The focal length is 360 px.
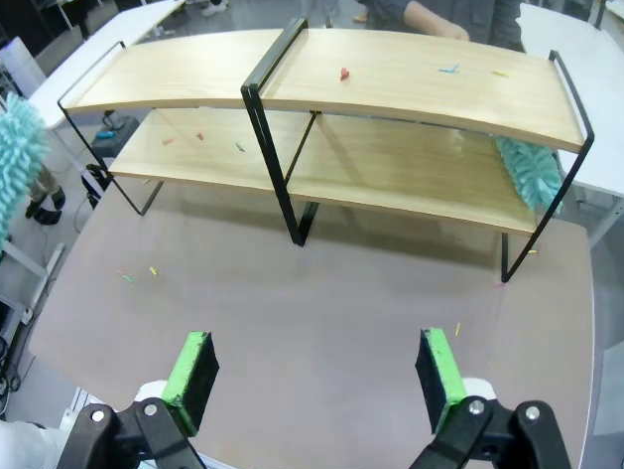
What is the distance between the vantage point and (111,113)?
5.731 feet

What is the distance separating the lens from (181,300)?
67.4 cm

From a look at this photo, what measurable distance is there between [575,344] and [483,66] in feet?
1.649

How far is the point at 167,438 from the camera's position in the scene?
0.265ft

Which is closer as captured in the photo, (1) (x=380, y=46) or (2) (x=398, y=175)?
(1) (x=380, y=46)

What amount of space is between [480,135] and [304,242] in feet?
1.282

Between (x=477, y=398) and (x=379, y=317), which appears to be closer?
(x=477, y=398)

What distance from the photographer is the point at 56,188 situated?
2.120 m

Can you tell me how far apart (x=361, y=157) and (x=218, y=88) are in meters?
0.259

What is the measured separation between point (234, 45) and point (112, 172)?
0.380 m

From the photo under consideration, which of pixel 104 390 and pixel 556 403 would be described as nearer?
pixel 556 403

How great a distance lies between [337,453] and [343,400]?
8.9 cm

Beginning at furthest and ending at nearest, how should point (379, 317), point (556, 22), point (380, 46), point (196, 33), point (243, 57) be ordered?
point (196, 33)
point (556, 22)
point (379, 317)
point (243, 57)
point (380, 46)

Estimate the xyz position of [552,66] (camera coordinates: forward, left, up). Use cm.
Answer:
(39.4, -34.7, 24.5)

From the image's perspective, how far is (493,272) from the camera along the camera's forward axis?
1.992ft

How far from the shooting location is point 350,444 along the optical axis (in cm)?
49.5

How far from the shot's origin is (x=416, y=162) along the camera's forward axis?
0.560 meters

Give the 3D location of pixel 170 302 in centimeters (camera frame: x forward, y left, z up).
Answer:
(67.4, 28.6, -13.6)

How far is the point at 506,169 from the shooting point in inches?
20.70

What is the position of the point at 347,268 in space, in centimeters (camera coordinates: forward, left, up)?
(65.9, -6.6, -6.3)

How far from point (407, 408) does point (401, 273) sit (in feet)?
0.793

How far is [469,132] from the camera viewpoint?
580mm

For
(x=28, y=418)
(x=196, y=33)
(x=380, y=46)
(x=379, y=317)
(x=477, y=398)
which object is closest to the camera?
(x=477, y=398)
